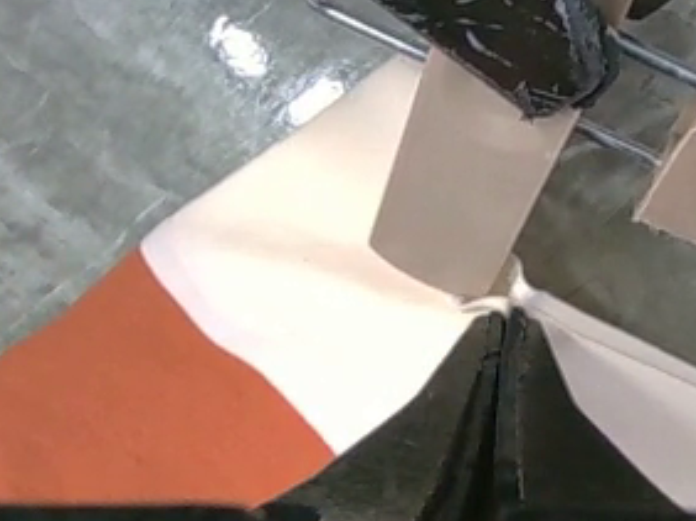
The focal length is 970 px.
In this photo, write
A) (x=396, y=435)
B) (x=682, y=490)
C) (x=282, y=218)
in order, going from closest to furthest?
(x=396, y=435) < (x=682, y=490) < (x=282, y=218)

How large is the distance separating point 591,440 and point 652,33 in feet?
0.325

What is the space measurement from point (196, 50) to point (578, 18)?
0.381ft

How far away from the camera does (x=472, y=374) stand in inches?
4.68

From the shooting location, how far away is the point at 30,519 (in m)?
0.038

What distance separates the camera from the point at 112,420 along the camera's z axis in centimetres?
22.0

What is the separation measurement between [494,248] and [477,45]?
0.038 m

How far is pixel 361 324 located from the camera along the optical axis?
0.191 m

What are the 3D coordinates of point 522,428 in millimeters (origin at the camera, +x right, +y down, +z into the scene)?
(18, 17, 98)

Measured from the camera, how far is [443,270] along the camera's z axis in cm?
14.4

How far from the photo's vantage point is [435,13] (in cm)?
10.5

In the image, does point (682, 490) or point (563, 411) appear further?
point (682, 490)

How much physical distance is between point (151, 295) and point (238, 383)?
0.025 m

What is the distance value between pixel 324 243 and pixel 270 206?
0.52 inches

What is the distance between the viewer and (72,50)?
209 millimetres

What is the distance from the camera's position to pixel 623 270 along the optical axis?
17.9cm

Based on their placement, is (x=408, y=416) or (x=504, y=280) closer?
(x=408, y=416)

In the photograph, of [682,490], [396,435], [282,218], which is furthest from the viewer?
[282,218]

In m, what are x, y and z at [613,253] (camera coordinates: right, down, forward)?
(0.050, -0.001, 0.178)

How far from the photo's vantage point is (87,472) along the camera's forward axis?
225 millimetres

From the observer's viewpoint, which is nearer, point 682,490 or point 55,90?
point 682,490

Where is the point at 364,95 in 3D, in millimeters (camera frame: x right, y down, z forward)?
(3, -31, 186)
